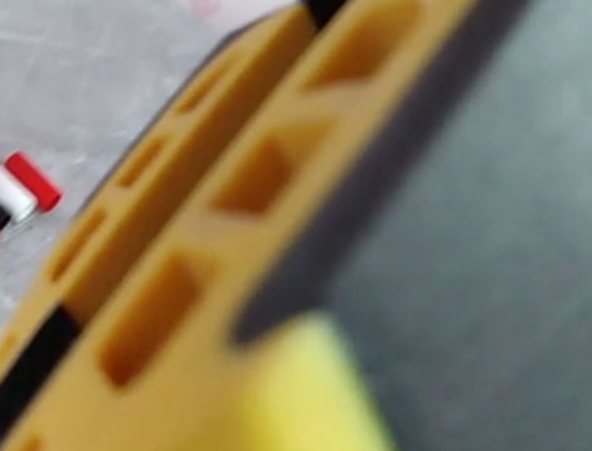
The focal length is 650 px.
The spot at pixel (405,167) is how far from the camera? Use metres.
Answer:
0.027 metres
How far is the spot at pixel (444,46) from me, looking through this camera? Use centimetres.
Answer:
3.2 centimetres
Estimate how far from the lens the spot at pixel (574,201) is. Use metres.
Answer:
0.030 metres
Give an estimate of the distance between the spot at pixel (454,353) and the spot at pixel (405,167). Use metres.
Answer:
0.009 metres
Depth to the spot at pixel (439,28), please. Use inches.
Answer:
1.3 inches
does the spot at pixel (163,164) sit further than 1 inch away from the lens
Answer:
yes
